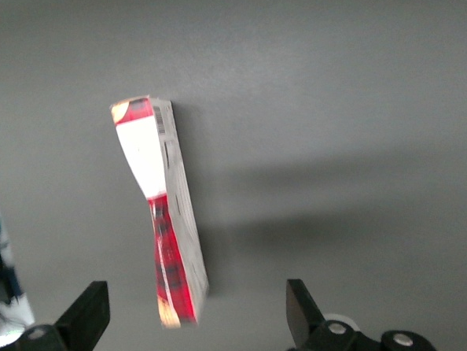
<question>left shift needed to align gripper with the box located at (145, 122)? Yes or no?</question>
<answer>Yes</answer>
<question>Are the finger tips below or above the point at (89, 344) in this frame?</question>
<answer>Above</answer>
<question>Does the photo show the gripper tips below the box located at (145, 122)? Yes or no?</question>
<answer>Yes</answer>
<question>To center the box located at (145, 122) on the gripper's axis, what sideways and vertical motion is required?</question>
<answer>5.9 cm left and 8.9 cm up</answer>
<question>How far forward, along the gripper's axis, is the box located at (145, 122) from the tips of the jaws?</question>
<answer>15.6 cm</answer>
